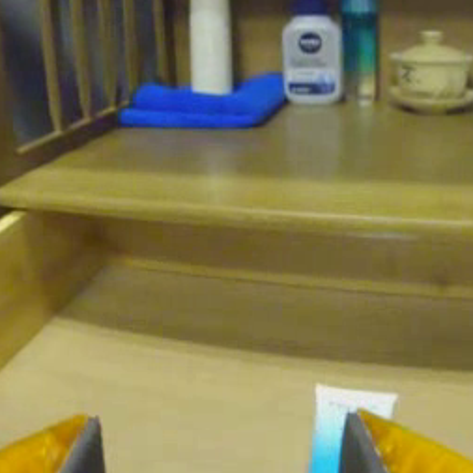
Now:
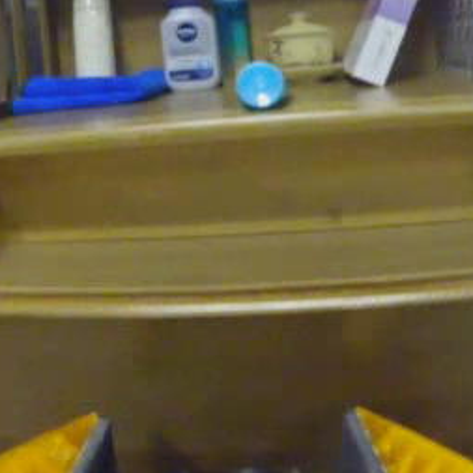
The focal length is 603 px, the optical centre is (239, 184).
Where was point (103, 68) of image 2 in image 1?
[219, 76]
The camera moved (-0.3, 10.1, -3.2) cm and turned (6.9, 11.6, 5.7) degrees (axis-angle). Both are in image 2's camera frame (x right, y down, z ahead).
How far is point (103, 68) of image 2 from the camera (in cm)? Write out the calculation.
Same point in image 1: (219, 76)
Lens distortion: too large to triangulate
Depth by eye ≈ 66.6 cm
